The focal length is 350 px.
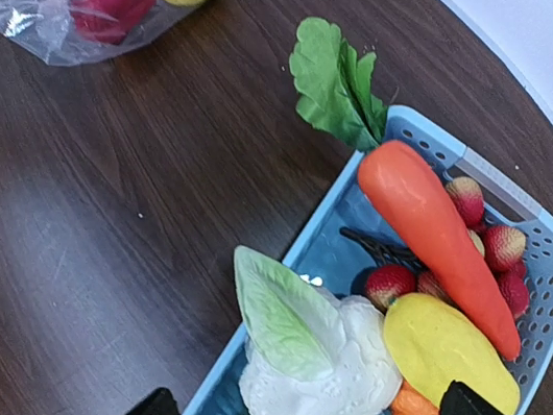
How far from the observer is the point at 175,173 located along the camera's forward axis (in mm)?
302

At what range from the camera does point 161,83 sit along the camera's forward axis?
32.2cm

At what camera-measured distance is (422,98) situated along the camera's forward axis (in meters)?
0.326

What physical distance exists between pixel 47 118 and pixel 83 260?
16.0 centimetres

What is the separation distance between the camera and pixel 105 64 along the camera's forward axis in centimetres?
32.8

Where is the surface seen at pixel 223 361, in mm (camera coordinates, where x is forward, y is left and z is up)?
(190, 31, -88)

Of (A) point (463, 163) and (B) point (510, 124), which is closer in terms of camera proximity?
(A) point (463, 163)

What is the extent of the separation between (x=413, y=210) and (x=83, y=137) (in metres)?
0.301

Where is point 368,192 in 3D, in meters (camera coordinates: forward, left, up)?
(0.212, -0.056, 0.009)

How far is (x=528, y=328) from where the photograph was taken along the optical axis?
0.741 ft

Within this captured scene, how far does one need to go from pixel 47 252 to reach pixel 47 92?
17.6 cm

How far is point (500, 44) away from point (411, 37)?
134 mm

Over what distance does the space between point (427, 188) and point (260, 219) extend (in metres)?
0.144

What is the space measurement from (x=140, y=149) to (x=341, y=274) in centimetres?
21.0

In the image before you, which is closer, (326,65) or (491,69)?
(326,65)

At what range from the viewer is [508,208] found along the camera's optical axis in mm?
229

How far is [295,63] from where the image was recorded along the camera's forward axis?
205 mm

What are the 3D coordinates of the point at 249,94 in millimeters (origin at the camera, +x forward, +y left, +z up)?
(321, 26, 106)

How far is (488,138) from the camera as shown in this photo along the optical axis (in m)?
0.319

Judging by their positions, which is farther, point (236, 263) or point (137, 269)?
point (137, 269)

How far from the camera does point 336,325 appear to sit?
0.195 m

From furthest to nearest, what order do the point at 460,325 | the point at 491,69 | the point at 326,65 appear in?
the point at 491,69 > the point at 326,65 > the point at 460,325

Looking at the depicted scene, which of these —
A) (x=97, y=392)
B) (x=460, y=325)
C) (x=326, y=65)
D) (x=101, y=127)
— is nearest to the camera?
(x=460, y=325)
